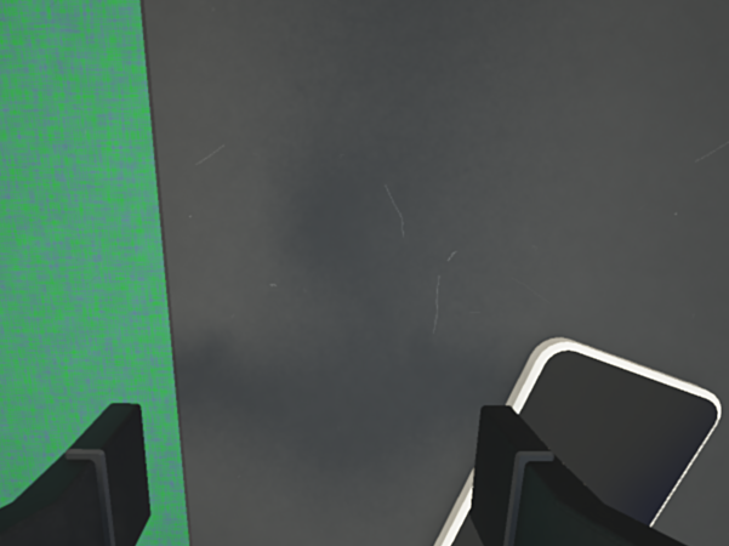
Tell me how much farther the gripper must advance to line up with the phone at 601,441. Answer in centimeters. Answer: Approximately 6.3 centimeters.
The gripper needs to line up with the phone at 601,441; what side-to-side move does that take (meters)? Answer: 0.102 meters to the right, approximately.
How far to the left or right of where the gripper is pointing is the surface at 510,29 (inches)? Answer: That's 2.3 inches to the right.
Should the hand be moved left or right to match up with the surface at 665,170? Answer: Right, no doubt.
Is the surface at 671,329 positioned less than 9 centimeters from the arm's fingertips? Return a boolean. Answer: False
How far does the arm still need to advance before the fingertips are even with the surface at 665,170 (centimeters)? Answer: 7.1 centimeters from the fingertips.
